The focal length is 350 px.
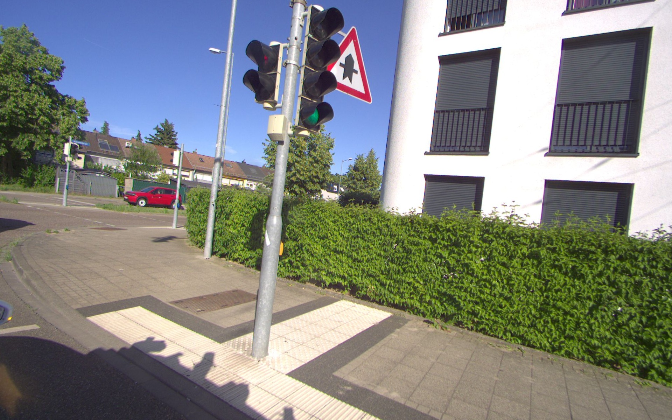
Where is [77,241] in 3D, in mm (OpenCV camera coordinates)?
(-5969, 484, 7936)

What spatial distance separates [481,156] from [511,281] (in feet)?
13.8

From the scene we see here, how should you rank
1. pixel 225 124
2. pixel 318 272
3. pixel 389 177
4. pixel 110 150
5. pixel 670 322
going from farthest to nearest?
pixel 110 150
pixel 389 177
pixel 225 124
pixel 318 272
pixel 670 322

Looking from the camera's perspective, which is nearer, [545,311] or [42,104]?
[545,311]

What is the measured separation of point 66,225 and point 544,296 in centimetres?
1371

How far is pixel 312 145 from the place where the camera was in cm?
2196

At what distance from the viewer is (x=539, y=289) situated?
14.0 feet

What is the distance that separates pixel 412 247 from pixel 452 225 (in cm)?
66

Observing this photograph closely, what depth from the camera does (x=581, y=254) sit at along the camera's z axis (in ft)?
13.4

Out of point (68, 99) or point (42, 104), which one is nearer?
point (42, 104)

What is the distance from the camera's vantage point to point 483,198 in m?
7.78

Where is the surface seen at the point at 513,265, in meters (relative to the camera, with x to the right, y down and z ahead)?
(2.24, 0.56, 4.41)

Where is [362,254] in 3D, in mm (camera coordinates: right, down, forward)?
(403, 553, 5614)

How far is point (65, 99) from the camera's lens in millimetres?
26803

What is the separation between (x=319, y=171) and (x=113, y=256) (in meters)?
14.6

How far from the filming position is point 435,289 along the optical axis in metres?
5.10

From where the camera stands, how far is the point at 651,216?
633 centimetres

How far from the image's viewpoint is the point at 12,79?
23.2 m

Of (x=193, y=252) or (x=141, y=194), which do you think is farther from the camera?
(x=141, y=194)

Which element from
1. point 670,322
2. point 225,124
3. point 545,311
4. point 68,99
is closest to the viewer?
point 670,322

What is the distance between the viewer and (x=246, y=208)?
23.0 ft

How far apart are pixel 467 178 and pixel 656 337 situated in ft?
16.6

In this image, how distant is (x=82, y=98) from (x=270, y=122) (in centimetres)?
3324
